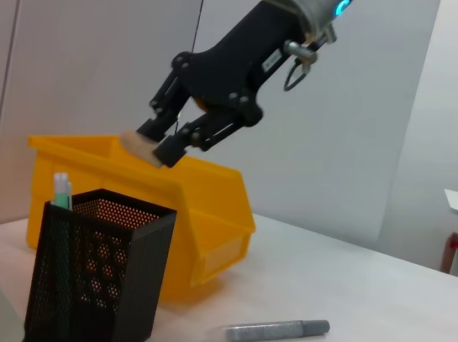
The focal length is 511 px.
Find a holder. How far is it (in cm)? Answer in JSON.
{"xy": [96, 273], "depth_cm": 35.8}
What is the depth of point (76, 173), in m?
0.511
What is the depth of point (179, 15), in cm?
86.8
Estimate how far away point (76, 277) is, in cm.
36.2
